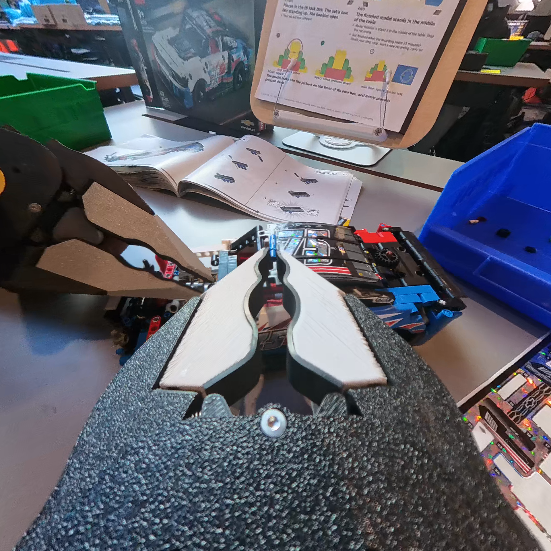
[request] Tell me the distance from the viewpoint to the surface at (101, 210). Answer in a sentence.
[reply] The range from the camera to the surface at (101, 210) is 0.154 m.
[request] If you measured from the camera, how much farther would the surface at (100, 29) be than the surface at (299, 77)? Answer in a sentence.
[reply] The camera's distance to the surface at (100, 29) is greater than its distance to the surface at (299, 77) by 1.853 m.
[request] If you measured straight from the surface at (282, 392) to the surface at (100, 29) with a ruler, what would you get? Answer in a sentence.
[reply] The estimated distance from the surface at (100, 29) to the surface at (282, 392) is 3.696 m.
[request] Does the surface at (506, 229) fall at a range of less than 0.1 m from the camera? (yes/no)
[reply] No.
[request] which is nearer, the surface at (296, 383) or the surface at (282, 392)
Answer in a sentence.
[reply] Measured from the camera, the closer of the surface at (296, 383) and the surface at (282, 392) is the surface at (296, 383).
